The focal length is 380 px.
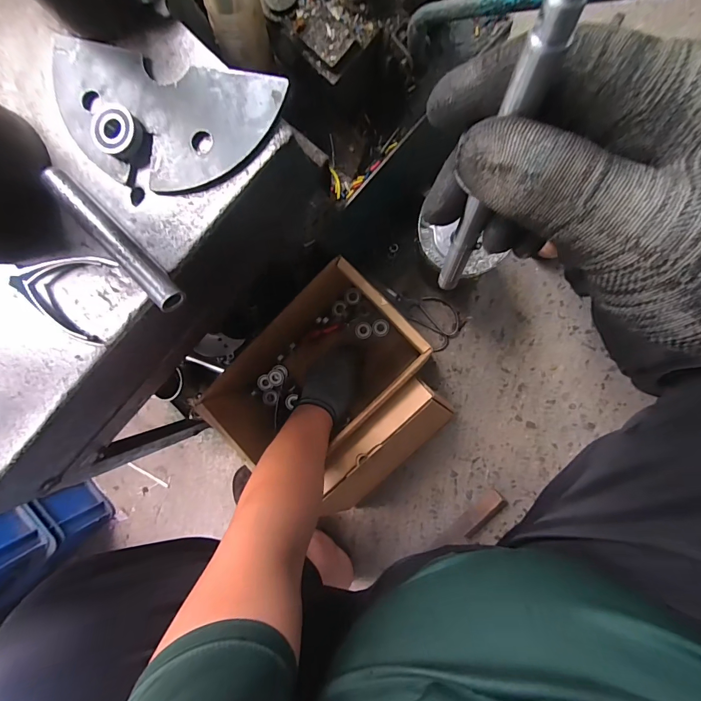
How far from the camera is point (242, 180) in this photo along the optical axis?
292 millimetres

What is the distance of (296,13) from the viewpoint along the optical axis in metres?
0.367

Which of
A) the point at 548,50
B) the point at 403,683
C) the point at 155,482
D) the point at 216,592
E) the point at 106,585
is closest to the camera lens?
the point at 548,50

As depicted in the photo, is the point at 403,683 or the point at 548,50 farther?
the point at 403,683

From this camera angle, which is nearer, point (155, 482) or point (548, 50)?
point (548, 50)

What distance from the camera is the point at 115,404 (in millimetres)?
393

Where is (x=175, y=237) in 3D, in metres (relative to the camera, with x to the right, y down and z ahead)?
(-0.137, -0.088, 0.301)

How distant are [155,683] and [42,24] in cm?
49.6

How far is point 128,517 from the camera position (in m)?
0.813

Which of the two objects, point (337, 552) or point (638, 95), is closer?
point (638, 95)

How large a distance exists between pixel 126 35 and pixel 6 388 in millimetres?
304

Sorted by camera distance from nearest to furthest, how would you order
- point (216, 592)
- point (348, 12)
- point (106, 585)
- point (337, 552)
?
point (216, 592), point (106, 585), point (348, 12), point (337, 552)

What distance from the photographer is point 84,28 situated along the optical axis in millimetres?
290

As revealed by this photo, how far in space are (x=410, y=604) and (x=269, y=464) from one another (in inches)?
7.83

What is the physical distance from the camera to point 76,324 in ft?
1.030

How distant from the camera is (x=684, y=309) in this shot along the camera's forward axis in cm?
11.0

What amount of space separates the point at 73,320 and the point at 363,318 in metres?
0.449

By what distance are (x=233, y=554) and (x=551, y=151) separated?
34.2 cm

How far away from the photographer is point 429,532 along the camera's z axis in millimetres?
720

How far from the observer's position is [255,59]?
367 mm

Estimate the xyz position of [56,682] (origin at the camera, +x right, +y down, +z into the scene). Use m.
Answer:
(-0.229, 0.260, 0.292)

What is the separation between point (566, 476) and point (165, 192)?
18.31 inches

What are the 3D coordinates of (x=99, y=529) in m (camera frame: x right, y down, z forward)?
(-0.530, 0.378, 0.795)
